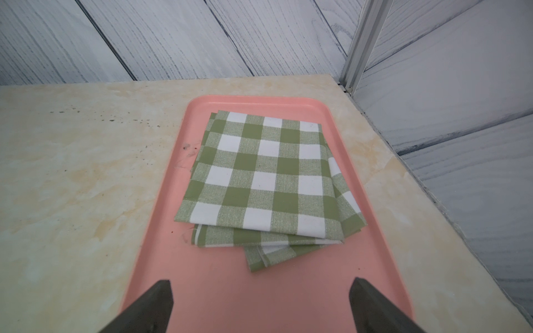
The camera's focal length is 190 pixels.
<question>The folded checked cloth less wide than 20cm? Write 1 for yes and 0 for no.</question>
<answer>1</answer>
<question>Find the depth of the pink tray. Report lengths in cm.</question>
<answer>17.6cm from the camera.</answer>
